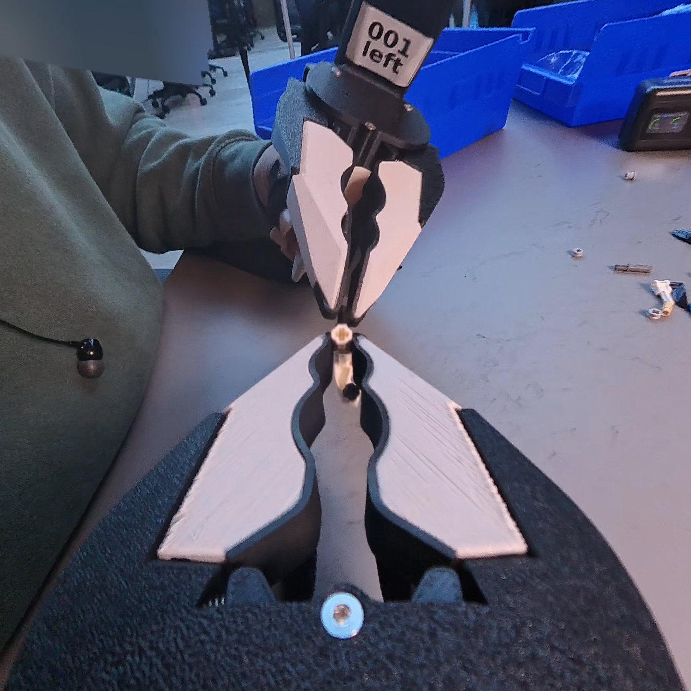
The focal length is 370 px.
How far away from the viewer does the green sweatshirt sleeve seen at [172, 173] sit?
That's 34.7 centimeters.
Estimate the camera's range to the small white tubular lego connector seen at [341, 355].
It's roughly 14.4 centimeters from the lens.
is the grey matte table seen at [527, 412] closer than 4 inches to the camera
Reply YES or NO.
NO.
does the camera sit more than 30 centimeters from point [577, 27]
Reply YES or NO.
YES.
